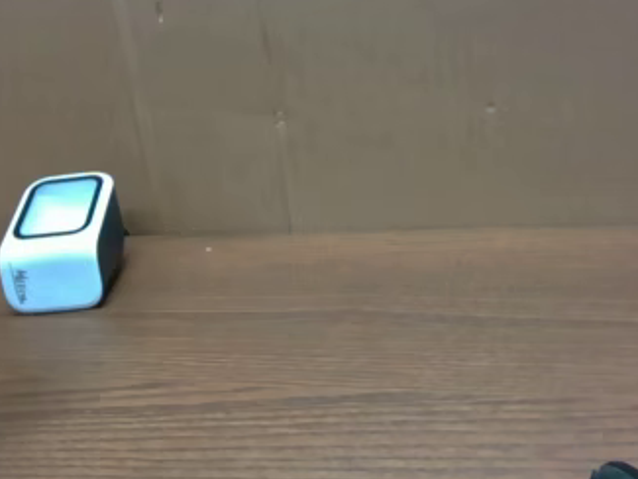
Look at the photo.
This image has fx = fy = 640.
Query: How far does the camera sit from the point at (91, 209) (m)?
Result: That's 0.562 metres.
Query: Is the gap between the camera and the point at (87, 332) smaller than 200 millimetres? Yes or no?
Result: No
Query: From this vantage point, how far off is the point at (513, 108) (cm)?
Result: 56.8 centimetres from the camera.
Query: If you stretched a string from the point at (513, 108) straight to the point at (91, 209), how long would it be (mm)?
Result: ~383 millimetres
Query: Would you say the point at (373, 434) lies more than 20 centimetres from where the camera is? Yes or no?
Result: Yes
